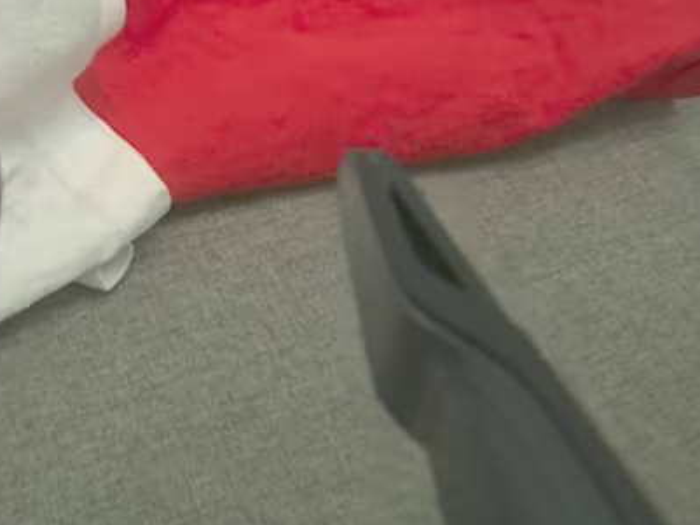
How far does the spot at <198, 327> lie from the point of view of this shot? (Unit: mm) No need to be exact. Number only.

208

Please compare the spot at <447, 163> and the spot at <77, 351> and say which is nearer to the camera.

spot at <77, 351>

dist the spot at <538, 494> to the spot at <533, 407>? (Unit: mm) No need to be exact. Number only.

8

